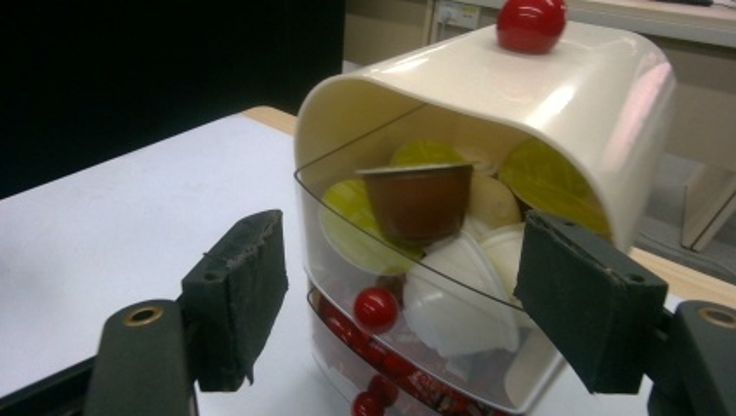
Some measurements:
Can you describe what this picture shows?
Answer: A gripper's two dark fingers are in front of a cream-white container with clear fronts and red knobs, holding yellow, brown and white capsules, on a white table.
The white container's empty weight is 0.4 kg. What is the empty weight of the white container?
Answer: 0.4 kg
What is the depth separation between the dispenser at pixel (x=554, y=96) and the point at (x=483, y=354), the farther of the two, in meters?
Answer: 0.026
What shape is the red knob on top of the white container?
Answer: It is round, like a ball.
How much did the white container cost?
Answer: The photo can't tell me that.
